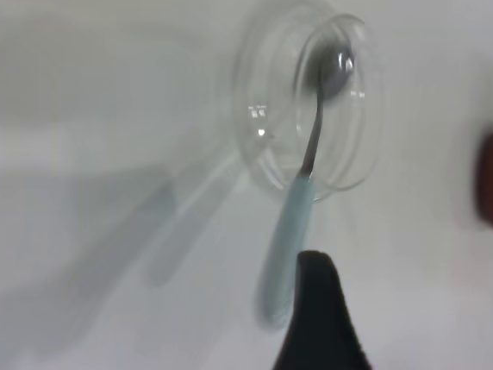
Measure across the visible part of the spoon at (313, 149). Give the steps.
Actual size ≈ 13.9 cm
Edges: (270, 324), (341, 41)
Size in the image = √((341 - 270)² + (324 - 41)²) = 292 px
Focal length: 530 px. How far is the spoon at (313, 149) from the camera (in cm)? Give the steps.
Distance from the camera = focal length · actual size / size in the image = 530 · 13.9 / 292 = 25.2 cm
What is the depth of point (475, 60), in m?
0.394
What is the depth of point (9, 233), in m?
0.149
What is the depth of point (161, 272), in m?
0.191
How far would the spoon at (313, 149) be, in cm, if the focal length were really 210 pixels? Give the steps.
Distance from the camera = focal length · actual size / size in the image = 210 · 13.9 / 292 = 10.0 cm
